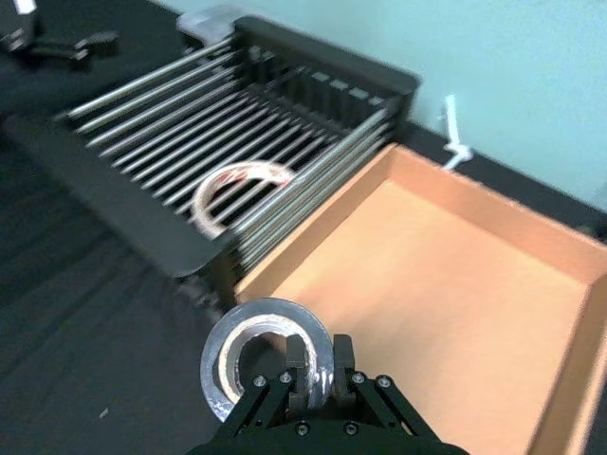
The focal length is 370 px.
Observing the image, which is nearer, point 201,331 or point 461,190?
point 201,331

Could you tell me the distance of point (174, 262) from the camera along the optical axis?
7.69 inches

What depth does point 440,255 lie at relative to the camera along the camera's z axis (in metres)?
0.306

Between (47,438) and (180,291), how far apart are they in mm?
116

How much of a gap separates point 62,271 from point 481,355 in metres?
0.320

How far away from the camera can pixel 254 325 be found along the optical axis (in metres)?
0.184

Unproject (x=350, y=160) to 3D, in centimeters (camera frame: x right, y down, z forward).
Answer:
(3.6, -5.9, 30.4)

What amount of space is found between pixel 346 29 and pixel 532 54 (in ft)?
0.666

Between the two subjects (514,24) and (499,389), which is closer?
(499,389)

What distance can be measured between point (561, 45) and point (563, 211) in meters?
0.143

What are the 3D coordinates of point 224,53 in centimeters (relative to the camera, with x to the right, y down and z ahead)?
(-9.2, -20.3, 41.9)

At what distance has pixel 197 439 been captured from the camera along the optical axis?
0.220 m

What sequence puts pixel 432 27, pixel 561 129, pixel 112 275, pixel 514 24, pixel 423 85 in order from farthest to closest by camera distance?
pixel 423 85, pixel 432 27, pixel 561 129, pixel 514 24, pixel 112 275

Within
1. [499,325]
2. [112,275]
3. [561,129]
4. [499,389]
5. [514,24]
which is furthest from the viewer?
[561,129]

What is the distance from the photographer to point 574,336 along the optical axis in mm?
258

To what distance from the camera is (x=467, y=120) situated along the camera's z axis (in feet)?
1.286

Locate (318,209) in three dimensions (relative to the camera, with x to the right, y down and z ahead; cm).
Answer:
(0.9, -1.8, 28.4)

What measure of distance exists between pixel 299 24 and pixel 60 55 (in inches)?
11.47

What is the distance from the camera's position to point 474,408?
0.760 feet

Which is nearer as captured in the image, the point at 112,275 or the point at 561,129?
the point at 112,275

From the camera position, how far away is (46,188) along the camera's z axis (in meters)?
0.354

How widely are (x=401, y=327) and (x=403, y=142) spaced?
0.724 feet

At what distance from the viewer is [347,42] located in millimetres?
441
